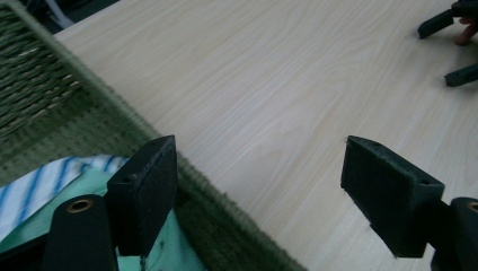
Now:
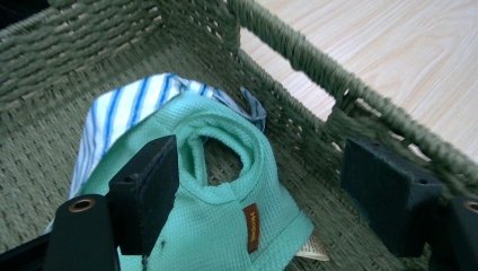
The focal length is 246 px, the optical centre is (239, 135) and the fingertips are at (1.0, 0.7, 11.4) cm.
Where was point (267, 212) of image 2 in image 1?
out of view
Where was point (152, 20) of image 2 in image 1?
[69, 86]
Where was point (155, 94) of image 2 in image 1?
[49, 183]
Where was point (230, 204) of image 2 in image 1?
out of view
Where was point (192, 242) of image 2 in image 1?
out of view
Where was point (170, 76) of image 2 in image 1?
[70, 159]
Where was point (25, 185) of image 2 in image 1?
out of view
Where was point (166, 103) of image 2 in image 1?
[63, 188]
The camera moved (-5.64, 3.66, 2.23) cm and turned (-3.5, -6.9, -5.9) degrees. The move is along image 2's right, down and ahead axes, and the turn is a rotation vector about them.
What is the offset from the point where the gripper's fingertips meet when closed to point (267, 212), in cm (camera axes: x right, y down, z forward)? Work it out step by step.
Match in image 1: out of view, so can't triangulate
Depth ≈ 16.9 cm
Right of the camera = (x - centre x) × depth / focal length = (267 - 239) × 16.9 / 246 = 1.9 cm
Down from the camera = (y - centre y) × depth / focal length = (212 - 135) × 16.9 / 246 = 5.3 cm
Offset = (right, down, depth) - fingertips = (1.9, 5.3, 16.9) - (1.0, 0.7, 11.4) = (0.9, 4.6, 5.5) cm
Would the fingertips close on that exact spot? no
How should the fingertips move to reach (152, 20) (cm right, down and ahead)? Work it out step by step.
Match in image 1: (69, 86)
Lens distortion: small
Corrected for the turn = (69, 86) rotated by (3.5, 6.9, 5.9) degrees = (114, 59)
Parallax in y = 59 - 20 = 39 px
Pixels from centre = 59 - 135 = -76 px
Depth = (focal length × move down - pixels from centre × move ahead) / parallax = (246 × 3.66 - (-76) × 2.23) / 39 = (900.36 - (-169.48)) / 39 = 1069.84 / 39 = 27.4 cm
Right of the camera = (x - centre x) × depth / focal length = (152 - 239) × 27.4 / 246 = -9.7 cm
Down from the camera = (y - centre y) × depth / focal length = (20 - 135) × 27.4 / 246 = -12.8 cm
Offset = (right, down, depth) - fingertips = (-9.7, -12.8, 27.4) - (1.0, 0.7, 11.4) = (-10.7, -13.5, 16.0) cm
Would the fingertips close on that exact spot? no
